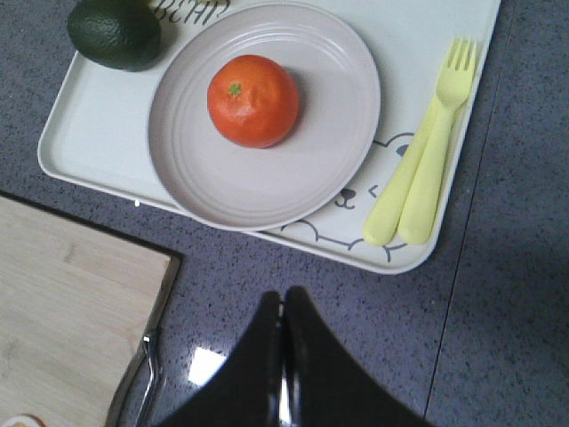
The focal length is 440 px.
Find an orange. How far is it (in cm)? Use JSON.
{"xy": [252, 93], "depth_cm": 31.5}
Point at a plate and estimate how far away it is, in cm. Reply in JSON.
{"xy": [234, 187], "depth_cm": 36.8}
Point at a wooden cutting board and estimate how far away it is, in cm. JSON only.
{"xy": [80, 286], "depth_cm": 37.3}
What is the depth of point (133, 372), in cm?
34.9
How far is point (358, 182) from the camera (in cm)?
33.8
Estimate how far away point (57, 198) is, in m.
0.422
